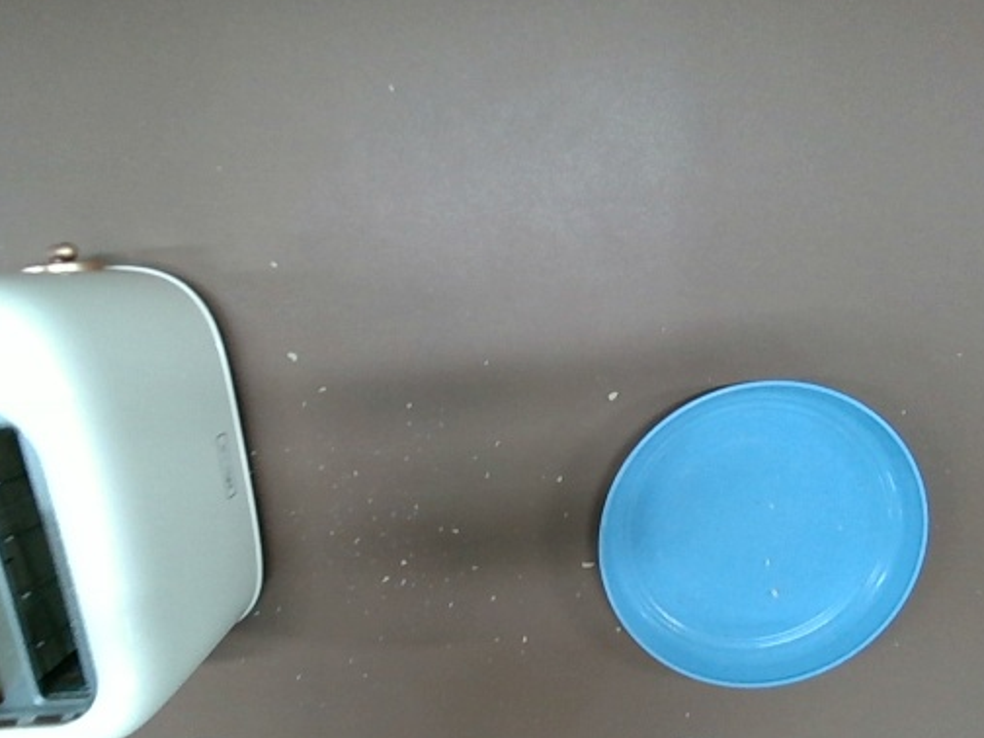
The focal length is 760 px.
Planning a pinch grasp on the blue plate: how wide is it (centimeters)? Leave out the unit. 19.7
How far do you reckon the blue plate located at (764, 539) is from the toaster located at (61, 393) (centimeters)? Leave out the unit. 39.2
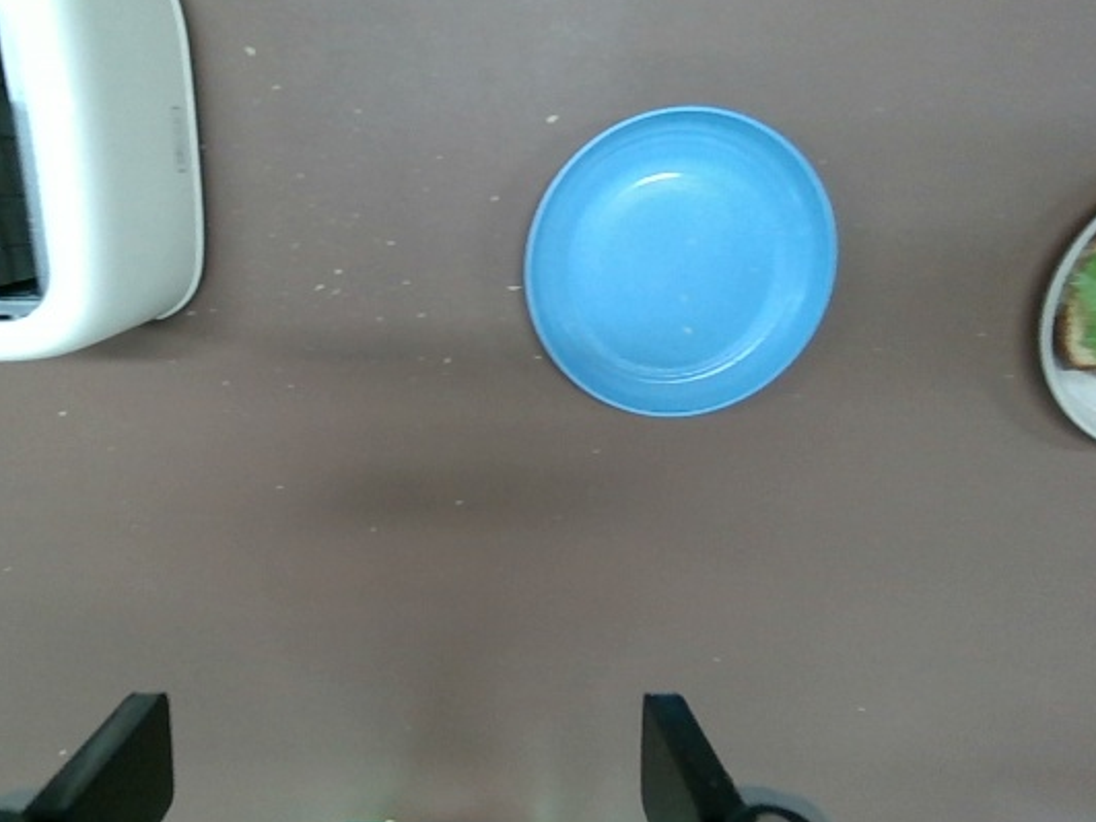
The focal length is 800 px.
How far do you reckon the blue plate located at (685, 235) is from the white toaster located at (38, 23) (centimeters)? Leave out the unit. 38.2
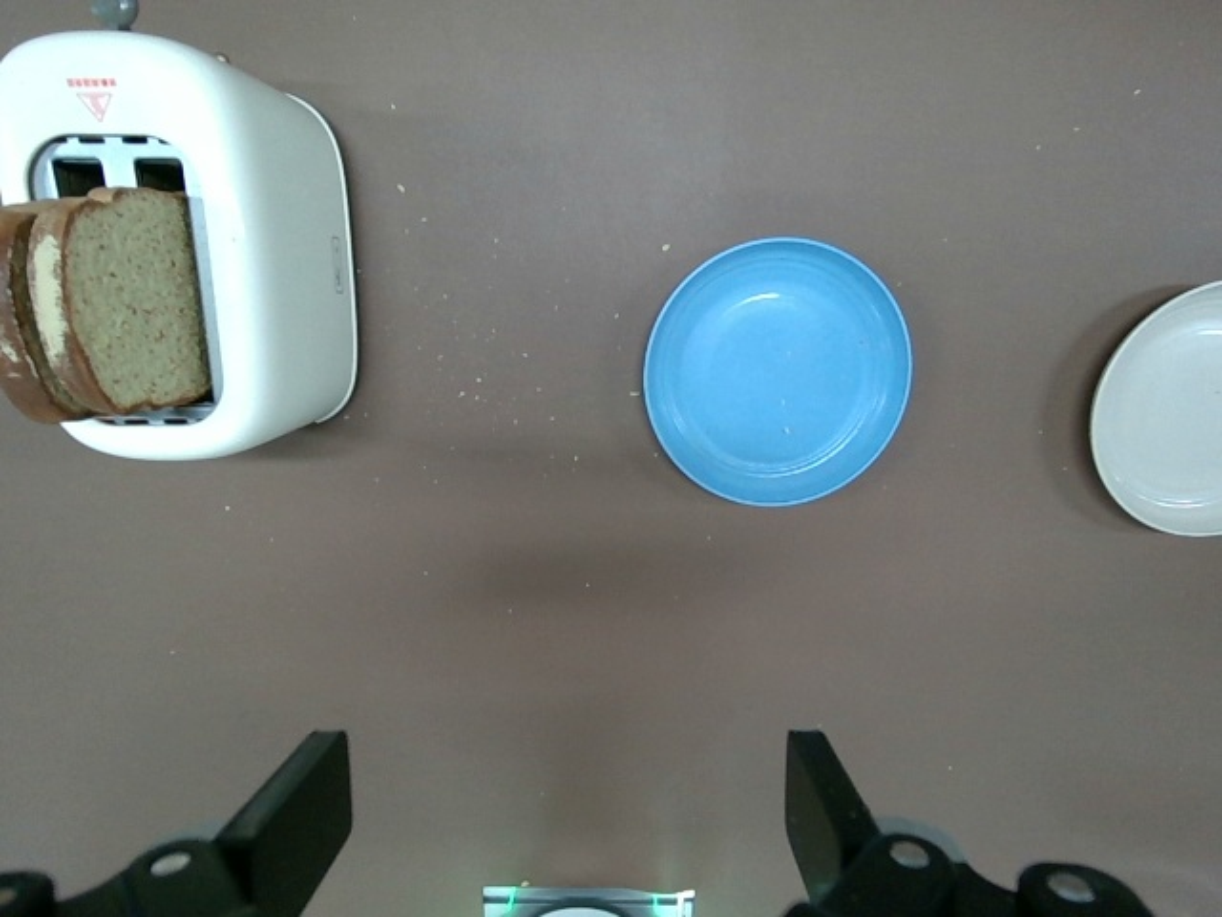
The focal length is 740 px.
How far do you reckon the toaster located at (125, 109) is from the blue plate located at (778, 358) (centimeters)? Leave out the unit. 42.7
